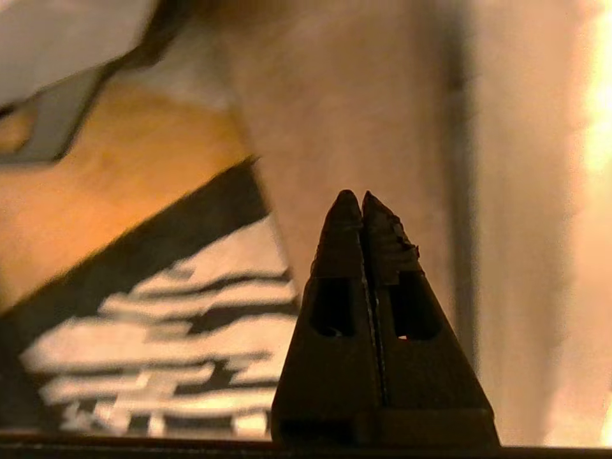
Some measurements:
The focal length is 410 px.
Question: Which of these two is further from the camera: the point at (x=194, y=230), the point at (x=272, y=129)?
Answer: the point at (x=194, y=230)

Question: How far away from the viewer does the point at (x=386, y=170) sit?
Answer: about 56.6 centimeters

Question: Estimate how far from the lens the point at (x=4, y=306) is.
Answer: about 80.4 centimeters

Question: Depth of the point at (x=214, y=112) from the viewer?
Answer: about 55.3 centimeters

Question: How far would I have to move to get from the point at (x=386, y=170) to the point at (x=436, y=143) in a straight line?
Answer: about 7.5 centimeters

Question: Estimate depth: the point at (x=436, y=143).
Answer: about 53.8 centimeters

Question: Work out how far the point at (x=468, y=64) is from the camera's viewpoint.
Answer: about 48.8 centimeters

